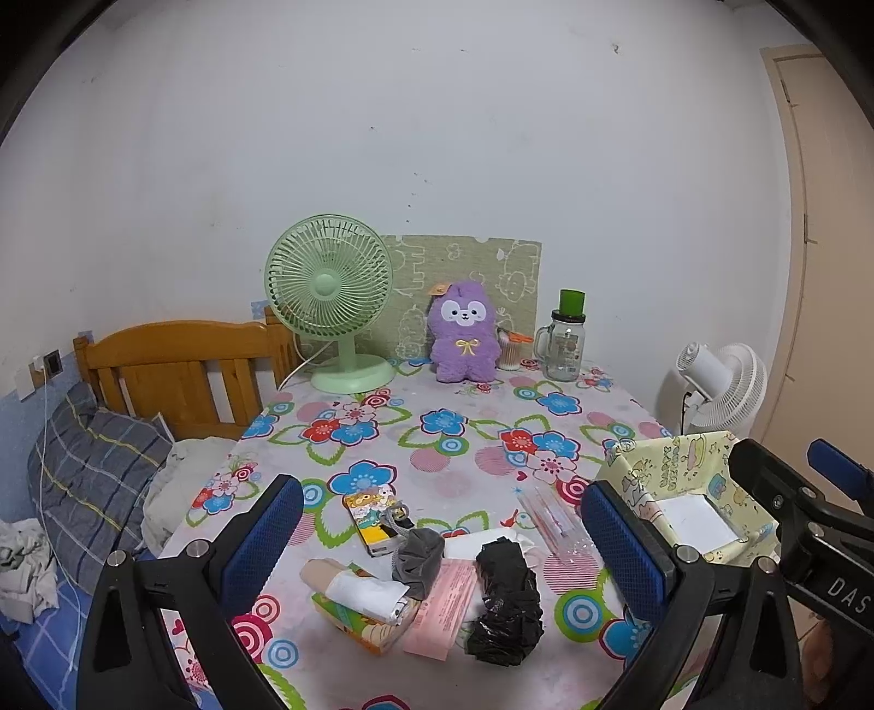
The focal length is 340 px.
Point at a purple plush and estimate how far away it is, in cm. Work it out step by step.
Position in the image: (465, 348)
Endpoints: (433, 334), (494, 330)
Size in pixels = sqrt((494 - 433)^2 + (334 - 330)^2) = 61 px
Physical size ≈ 12.5 cm
Depth = focal length * physical size / size in pixels = 340 * 12.5 / 61 = 69.7 cm
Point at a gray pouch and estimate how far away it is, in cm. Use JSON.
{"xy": [417, 558], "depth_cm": 24.0}
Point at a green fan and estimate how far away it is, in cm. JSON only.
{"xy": [329, 267], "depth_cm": 48.4}
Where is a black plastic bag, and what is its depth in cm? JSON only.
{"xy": [508, 632], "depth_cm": 18.6}
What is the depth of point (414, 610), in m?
0.22
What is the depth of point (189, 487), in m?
0.44
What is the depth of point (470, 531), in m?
0.32
